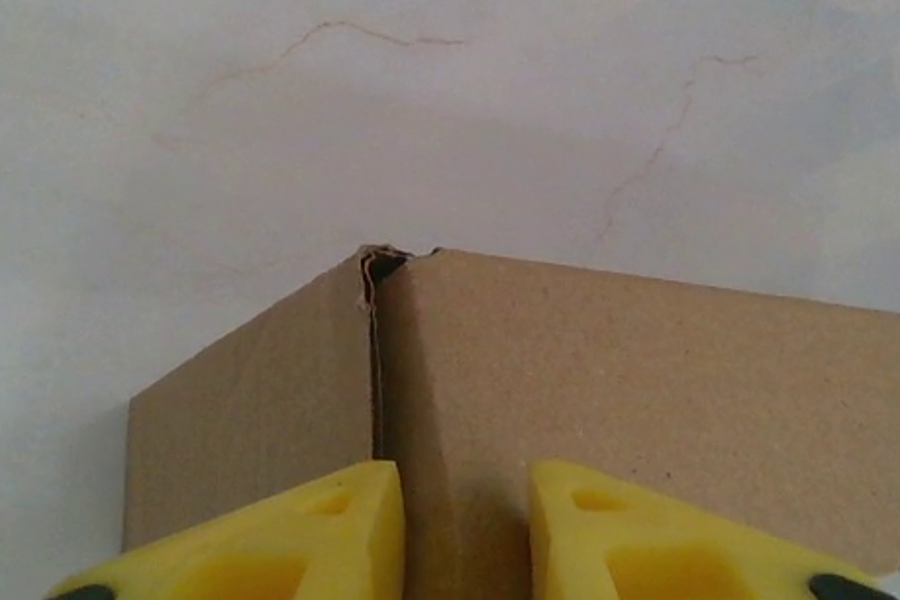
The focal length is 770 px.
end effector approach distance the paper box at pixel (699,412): 2.8 centimeters
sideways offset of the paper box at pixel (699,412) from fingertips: 3.9 centimeters right
